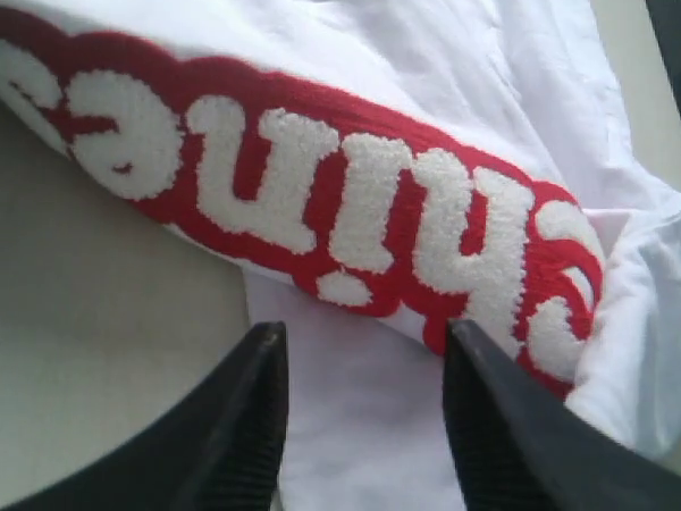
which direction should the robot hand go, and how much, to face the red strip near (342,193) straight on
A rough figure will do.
left 8 mm, up 13 mm
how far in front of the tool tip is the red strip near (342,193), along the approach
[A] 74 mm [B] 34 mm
[A] 74 mm
